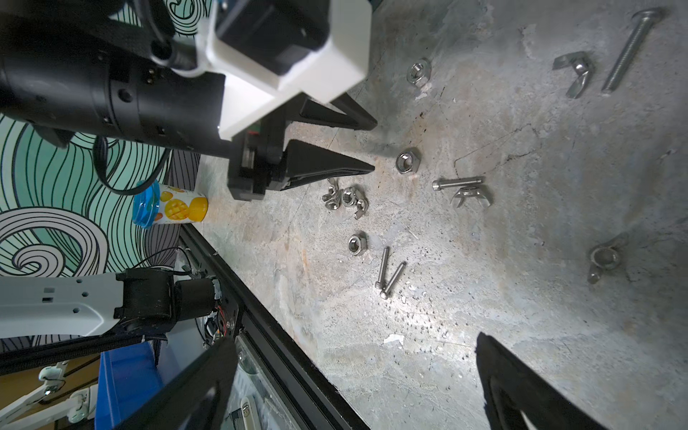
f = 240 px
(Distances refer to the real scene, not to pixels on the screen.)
Input: The spot at x=92, y=164 and the spot at x=507, y=34: distance?
Output: 77.3cm
Input: Checking: how far is the spot at x=291, y=300 from the spot at x=536, y=297?
Output: 26.1cm
Input: How far away does the spot at x=507, y=375 sit from the point where this was shot?
Output: 7.8cm
Input: does the spot at x=92, y=164 sit further than 30cm away from the lens
Reply YES or NO.
Output: YES
Input: Need the farther of the spot at x=291, y=300 and the spot at x=507, y=34 from the camera.
Output: The spot at x=291, y=300
Input: Distance from the spot at x=186, y=109 to the spot at x=453, y=215?
Output: 19.1cm
